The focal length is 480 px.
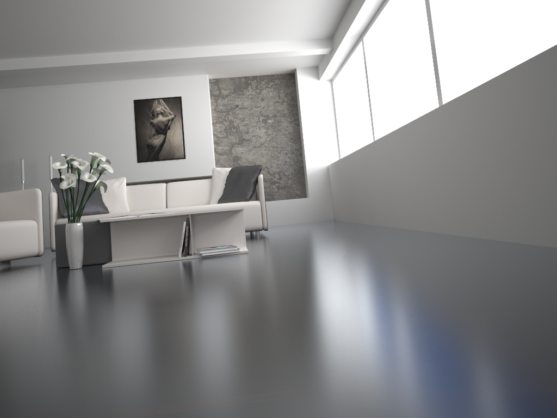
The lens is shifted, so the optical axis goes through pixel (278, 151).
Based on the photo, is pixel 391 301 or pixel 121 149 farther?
pixel 121 149

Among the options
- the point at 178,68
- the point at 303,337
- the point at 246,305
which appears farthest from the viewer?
the point at 178,68

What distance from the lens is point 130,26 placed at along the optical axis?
5527mm

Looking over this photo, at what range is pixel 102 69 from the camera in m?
6.97

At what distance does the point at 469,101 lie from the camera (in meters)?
2.84

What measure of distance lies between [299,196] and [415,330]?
6810 millimetres

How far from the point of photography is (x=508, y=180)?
249cm

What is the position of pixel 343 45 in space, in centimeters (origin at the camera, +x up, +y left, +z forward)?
(136, -84, 617)

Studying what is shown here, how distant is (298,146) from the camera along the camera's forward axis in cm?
796

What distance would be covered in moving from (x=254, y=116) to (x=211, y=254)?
4912 mm

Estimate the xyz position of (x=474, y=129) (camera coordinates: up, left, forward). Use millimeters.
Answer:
(130, -1148, 2804)

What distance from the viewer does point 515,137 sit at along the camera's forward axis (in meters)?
2.39

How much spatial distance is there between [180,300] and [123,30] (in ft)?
15.1

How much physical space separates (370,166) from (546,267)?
3.49 meters

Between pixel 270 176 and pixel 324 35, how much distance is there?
8.35ft

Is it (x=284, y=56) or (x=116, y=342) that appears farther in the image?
(x=284, y=56)

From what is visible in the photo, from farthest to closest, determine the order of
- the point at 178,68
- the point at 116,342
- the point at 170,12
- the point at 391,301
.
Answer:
the point at 178,68 → the point at 170,12 → the point at 391,301 → the point at 116,342

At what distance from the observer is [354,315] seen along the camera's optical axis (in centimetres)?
124

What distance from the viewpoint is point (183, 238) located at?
3244 mm

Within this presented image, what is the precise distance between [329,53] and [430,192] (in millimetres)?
3636

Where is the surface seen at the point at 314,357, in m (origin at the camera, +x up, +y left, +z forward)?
(-0.40, -0.07, 0.93)

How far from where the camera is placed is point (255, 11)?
5424 millimetres

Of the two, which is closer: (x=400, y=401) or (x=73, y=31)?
(x=400, y=401)
